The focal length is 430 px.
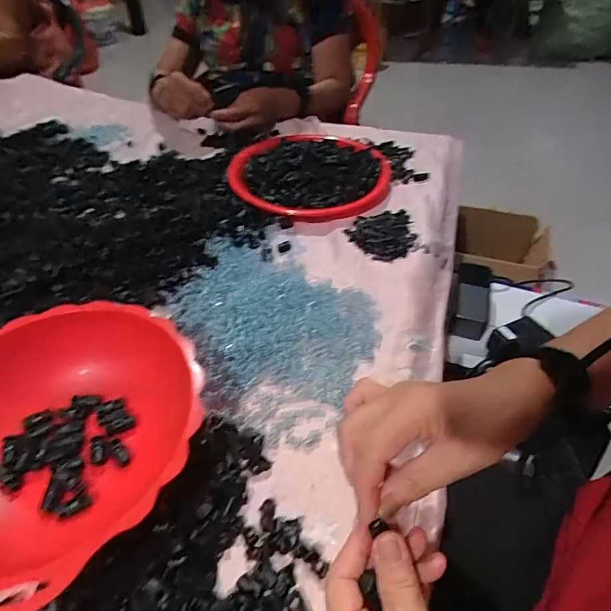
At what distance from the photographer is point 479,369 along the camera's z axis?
2.141 feet

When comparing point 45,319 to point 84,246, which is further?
point 84,246

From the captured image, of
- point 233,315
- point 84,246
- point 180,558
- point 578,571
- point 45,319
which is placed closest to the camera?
point 180,558

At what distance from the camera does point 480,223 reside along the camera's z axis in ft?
3.997

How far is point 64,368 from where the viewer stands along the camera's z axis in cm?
42.6

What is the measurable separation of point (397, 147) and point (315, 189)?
0.248 m

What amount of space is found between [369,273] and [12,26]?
4.034 ft

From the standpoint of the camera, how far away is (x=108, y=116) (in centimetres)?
101.0

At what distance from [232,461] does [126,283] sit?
276 mm

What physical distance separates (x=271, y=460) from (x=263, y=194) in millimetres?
425

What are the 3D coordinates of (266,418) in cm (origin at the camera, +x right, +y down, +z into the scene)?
(-3.8, 11.1, 42.1)

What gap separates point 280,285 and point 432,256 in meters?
0.208

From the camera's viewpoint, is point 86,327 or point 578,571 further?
point 86,327

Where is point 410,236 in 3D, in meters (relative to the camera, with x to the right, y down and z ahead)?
(0.149, -0.098, 0.612)

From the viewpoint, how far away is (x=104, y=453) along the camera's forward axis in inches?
15.47

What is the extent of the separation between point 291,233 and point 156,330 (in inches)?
11.10

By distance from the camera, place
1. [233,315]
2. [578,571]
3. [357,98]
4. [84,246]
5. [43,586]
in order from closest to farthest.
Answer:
[43,586] < [578,571] < [233,315] < [84,246] < [357,98]

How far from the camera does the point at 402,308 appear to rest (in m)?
0.510

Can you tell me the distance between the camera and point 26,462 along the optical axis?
38.9cm

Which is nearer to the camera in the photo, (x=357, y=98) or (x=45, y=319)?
(x=45, y=319)

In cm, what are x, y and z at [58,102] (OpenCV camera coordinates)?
(-58.3, -47.9, 101.9)

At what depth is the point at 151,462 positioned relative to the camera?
38.1cm

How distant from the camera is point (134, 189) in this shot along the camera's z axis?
2.308 feet
